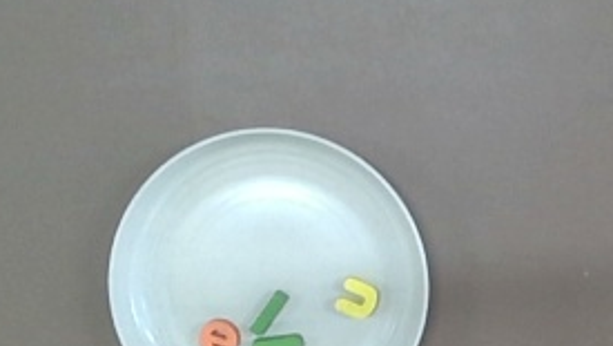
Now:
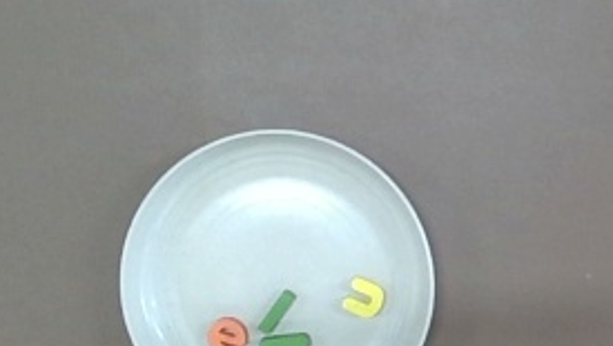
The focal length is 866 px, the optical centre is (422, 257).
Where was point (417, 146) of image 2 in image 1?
[410, 143]
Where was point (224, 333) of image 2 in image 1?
[215, 335]
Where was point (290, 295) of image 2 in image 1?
[282, 296]
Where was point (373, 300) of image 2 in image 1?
[366, 300]
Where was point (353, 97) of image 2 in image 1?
[344, 93]
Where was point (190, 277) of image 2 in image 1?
[180, 279]
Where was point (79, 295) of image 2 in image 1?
[67, 298]
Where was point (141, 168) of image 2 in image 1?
[129, 168]
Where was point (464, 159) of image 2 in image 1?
[458, 156]
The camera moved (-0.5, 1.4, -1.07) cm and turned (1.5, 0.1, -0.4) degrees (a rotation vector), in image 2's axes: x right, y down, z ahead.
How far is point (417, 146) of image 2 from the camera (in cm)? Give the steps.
In image 1: (410, 143)
Lens distortion: small
Corrected for the turn = (410, 143) rotated by (-1.5, -0.1, 0.4) degrees = (409, 166)
Shift in y = 166 - 146 = 20 px
Pixels from centre = 166 - 257 = -91 px
Depth = (focal length * move down - pixels from centre * move ahead) / shift = (866 * 1.4 - (-91) * (-1.07)) / 20 = (1212.4 - 97.37) / 20 = 1115.03 / 20 = 55.8 cm
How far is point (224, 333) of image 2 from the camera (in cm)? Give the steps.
In image 1: (215, 335)
Lens distortion: small
Corrected for the turn = (215, 335) rotated by (-1.5, -0.1, 0.4) degrees = (212, 356)
Shift in y = 356 - 333 = 23 px
Pixels from centre = 356 - 257 = 99 px
Depth = (focal length * move down - pixels from centre * move ahead) / shift = (866 * 1.4 - 99 * (-1.07)) / 23 = (1212.4 - (-105.93)) / 23 = 1318.33 / 23 = 57.3 cm
